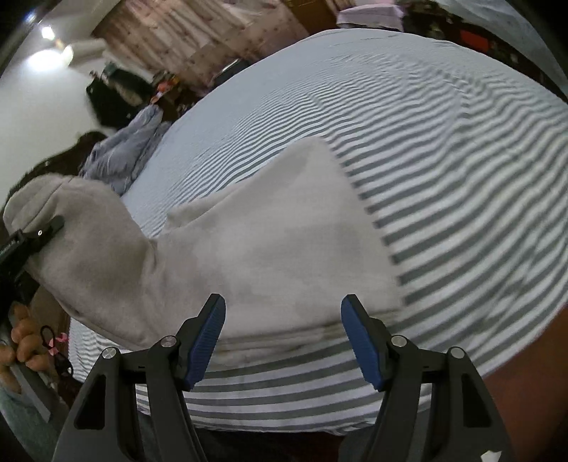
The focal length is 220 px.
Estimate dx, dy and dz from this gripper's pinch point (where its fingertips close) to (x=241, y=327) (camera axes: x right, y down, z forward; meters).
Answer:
(-0.036, 0.037, 0.042)

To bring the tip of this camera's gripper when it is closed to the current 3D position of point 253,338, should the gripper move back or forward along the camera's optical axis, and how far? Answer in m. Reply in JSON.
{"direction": "forward", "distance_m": 0.040}

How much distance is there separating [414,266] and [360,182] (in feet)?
0.34

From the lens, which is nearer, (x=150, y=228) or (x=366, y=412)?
(x=366, y=412)

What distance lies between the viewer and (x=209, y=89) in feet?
8.79

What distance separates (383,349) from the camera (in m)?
0.07

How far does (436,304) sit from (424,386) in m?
0.06

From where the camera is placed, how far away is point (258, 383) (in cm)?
17.5

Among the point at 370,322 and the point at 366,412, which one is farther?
the point at 366,412

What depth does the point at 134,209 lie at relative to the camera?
616 millimetres

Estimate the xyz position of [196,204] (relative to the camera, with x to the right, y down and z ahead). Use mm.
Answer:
(-124, -52, 296)

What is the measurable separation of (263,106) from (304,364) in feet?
1.71

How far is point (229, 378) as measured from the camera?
0.625 ft

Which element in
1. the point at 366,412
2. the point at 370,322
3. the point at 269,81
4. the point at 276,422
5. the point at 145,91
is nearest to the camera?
the point at 370,322

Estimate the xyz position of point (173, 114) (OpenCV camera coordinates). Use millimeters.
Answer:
(-1343, -1553, 2127)

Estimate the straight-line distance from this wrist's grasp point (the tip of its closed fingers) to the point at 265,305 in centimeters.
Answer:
5.0

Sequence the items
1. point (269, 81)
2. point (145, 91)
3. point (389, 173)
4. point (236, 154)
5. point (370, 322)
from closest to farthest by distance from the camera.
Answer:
point (370, 322)
point (389, 173)
point (236, 154)
point (269, 81)
point (145, 91)

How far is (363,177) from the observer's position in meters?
0.21

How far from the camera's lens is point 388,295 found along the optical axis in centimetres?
14.1

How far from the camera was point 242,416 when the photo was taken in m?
0.16

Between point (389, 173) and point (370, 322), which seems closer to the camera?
point (370, 322)

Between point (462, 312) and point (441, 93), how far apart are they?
0.30 m

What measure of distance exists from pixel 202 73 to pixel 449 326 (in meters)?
3.71

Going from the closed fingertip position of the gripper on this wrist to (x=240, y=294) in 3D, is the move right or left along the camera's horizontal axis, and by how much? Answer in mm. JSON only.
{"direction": "left", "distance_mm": 39}

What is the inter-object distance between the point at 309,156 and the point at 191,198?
262 millimetres

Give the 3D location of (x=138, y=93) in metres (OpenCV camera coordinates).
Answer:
(-1.533, -1.567, 1.543)

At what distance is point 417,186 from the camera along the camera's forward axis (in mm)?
173
